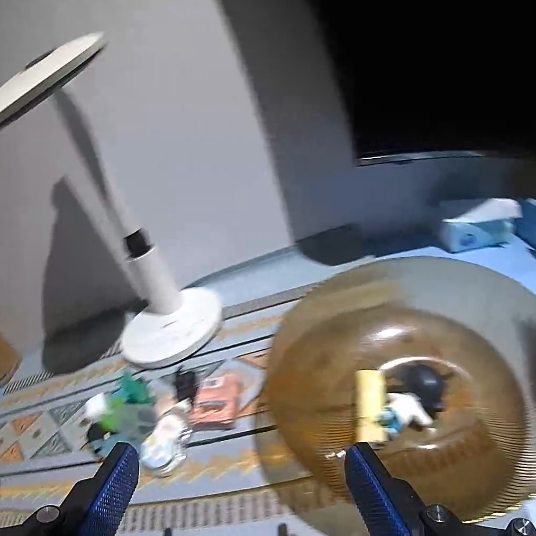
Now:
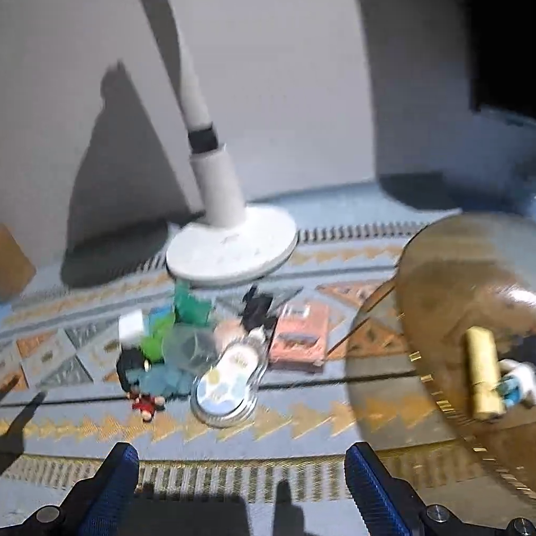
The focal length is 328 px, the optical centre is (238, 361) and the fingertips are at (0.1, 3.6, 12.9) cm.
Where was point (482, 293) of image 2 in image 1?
[374, 336]
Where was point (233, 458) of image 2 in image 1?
[170, 499]
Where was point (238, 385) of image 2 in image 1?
[169, 445]
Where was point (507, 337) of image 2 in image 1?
[397, 372]
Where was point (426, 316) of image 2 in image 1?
[319, 368]
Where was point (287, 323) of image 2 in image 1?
[205, 393]
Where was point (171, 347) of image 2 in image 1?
[123, 421]
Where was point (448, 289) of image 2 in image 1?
[339, 340]
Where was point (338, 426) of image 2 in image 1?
[245, 468]
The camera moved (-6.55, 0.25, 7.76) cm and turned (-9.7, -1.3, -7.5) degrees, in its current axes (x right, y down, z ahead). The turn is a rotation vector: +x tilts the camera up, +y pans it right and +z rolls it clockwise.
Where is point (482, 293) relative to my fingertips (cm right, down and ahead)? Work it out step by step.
In image 1: (374, 336)
Lens distortion: too large to triangulate
Depth ≈ 23.5 cm
Right of the camera ≈ 22.5 cm
Down from the camera ≈ -6.3 cm
Offset = (right, down, depth) − fingertips = (22.5, -6.3, 23.5) − (0.1, 3.6, 12.9) = (22.4, -9.9, 10.6) cm
Between the fingers? no
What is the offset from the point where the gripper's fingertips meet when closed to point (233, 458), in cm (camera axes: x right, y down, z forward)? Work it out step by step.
In image 1: (170, 499)
Lens distortion: too large to triangulate
Depth ≈ 22.0 cm
Right of the camera ≈ -0.4 cm
Down from the camera ≈ 6.7 cm
Offset = (right, down, depth) − fingertips = (-0.4, 6.7, 22.0) − (0.1, 3.6, 12.9) = (-0.5, 3.1, 9.1) cm
Between the fingers? no
